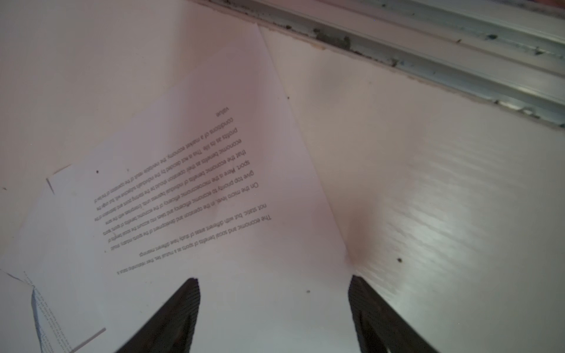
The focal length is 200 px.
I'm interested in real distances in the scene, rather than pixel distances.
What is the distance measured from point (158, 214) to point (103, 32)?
0.12 m

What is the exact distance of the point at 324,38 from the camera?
0.11 meters

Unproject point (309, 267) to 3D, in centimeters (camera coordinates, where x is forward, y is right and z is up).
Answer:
(11.2, 2.1, -4.8)

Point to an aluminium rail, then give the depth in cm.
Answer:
(428, 61), 9.3 cm

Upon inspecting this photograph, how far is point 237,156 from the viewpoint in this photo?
0.385 feet

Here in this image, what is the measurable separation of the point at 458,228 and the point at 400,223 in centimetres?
2.3

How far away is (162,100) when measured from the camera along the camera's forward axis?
0.13 m

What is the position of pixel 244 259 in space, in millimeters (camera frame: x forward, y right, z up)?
(124, -18, -49)

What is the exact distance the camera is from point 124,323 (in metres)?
0.17

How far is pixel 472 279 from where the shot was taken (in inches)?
3.52

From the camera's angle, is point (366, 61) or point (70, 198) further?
point (70, 198)

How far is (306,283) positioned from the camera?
4.47 inches

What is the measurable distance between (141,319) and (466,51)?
25.9 centimetres

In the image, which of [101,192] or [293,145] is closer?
[293,145]

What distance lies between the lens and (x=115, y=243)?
0.518 feet

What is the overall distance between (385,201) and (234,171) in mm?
83

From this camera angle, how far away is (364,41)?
10.0 centimetres
